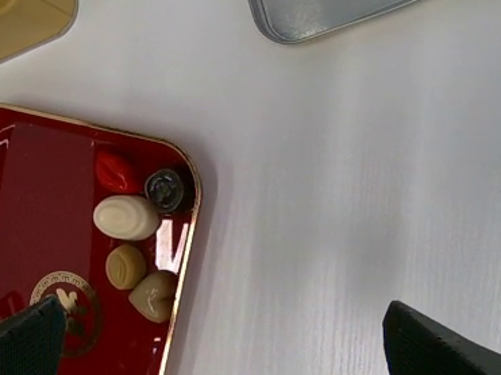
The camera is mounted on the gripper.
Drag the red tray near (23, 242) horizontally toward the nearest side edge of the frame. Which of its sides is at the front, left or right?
Left.
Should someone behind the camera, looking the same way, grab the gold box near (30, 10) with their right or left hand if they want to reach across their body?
Right.
